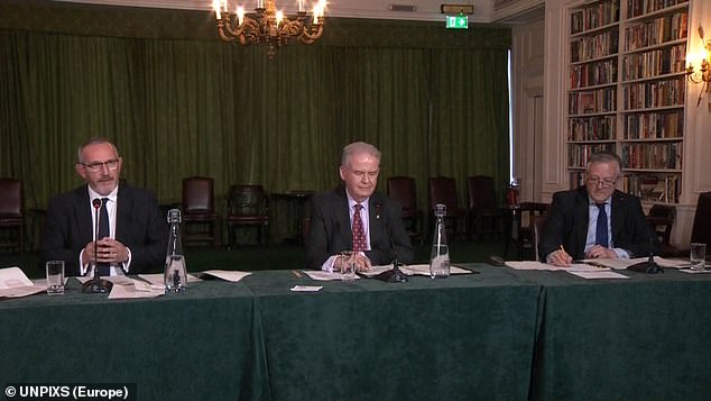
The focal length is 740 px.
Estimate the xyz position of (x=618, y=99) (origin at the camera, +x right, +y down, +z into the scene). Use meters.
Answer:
(2.91, -1.12, 8.23)

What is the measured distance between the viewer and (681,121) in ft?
23.9

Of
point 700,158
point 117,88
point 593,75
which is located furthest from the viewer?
point 117,88

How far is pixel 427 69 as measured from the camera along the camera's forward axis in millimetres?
11648

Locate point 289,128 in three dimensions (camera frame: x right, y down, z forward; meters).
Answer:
(-0.99, -1.08, 11.21)

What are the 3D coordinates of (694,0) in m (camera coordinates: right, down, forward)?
(3.15, -1.85, 6.91)

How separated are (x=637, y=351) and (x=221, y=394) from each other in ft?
5.81

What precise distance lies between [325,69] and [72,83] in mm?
3617

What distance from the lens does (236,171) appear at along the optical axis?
36.3 ft

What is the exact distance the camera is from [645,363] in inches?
127

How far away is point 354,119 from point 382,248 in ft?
24.0

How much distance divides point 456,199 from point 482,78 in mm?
2023

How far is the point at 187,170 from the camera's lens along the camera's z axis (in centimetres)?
1083

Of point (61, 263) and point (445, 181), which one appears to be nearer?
point (61, 263)

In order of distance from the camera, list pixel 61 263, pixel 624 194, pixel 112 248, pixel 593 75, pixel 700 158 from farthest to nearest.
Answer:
pixel 593 75, pixel 700 158, pixel 624 194, pixel 112 248, pixel 61 263

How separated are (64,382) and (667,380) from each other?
248 centimetres

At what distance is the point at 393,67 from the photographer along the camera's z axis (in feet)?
37.8

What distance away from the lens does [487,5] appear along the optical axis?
35.4ft

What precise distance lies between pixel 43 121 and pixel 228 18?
13.5 feet

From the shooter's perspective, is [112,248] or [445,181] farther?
[445,181]

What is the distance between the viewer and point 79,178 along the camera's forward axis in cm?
1043

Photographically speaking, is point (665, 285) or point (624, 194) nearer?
point (665, 285)

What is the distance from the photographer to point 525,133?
444 inches
